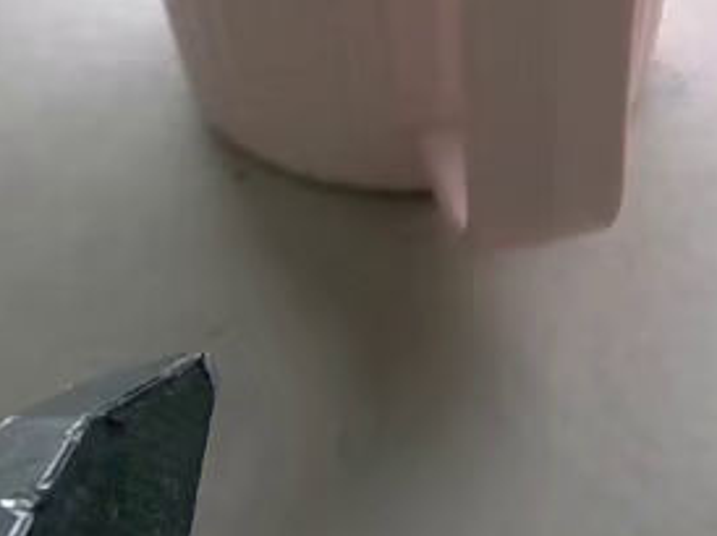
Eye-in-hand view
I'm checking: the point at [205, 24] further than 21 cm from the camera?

No.

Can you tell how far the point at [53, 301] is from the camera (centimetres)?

13.8

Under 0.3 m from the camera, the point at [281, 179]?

Yes.

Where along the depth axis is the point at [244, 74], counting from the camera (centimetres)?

14.4

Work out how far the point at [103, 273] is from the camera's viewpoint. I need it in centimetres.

14.2

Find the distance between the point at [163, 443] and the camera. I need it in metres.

0.091

